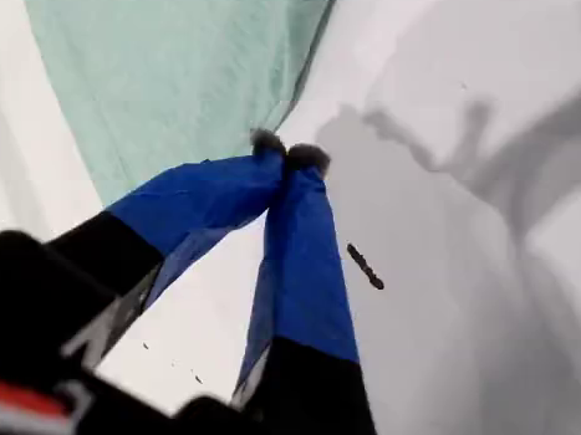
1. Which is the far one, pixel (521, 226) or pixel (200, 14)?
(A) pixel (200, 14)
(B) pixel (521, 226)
(A) pixel (200, 14)
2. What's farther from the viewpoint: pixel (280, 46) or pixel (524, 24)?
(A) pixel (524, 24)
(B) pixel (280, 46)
(B) pixel (280, 46)
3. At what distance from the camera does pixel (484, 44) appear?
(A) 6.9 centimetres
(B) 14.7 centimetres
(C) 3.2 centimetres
(B) 14.7 centimetres
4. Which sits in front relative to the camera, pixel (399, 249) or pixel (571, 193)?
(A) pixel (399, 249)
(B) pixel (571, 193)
(B) pixel (571, 193)
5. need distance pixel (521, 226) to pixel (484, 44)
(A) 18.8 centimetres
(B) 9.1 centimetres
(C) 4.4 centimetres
(C) 4.4 centimetres
